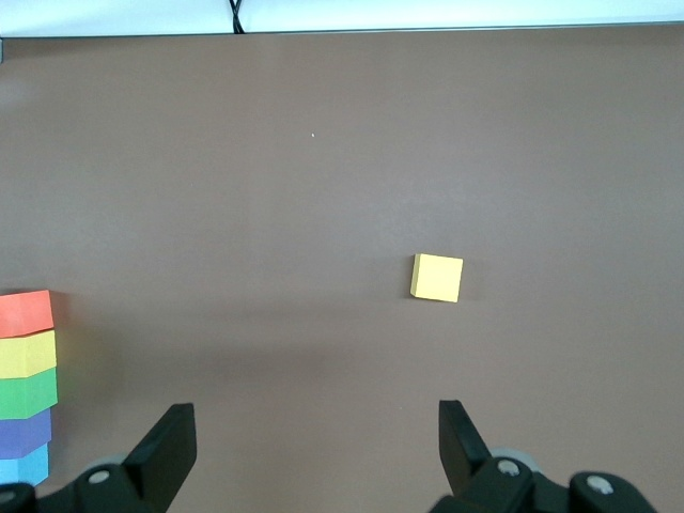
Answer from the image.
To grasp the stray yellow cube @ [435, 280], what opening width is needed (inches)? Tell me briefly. The width across the stray yellow cube @ [435, 280] works out to 2.7 inches.
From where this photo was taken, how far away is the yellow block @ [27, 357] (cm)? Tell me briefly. The estimated depth of the yellow block @ [27, 357] from the camera is 61.0 centimeters.
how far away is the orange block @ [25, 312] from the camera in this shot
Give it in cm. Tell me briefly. Relative to the camera, the orange block @ [25, 312] sits at a depth of 61.3 centimeters.
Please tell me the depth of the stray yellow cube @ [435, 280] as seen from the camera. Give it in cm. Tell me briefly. The stray yellow cube @ [435, 280] has a depth from the camera of 58.7 centimeters.
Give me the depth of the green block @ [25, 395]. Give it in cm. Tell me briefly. In camera coordinates, the green block @ [25, 395] has a depth of 60.7 centimeters.
